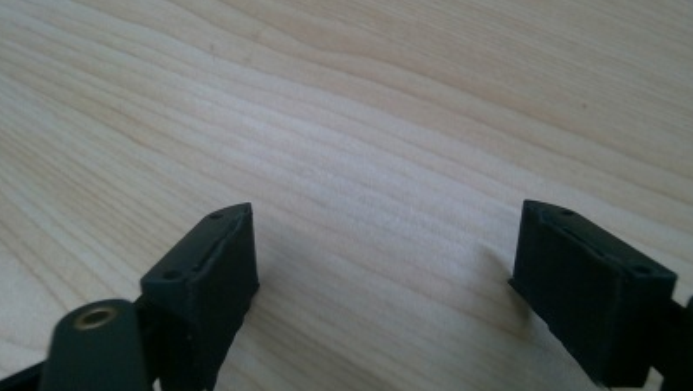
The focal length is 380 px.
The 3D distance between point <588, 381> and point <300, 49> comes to 142 mm.
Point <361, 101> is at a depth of 135 mm.
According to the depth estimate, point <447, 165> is 123 mm from the camera.
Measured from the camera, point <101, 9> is 159 mm away.
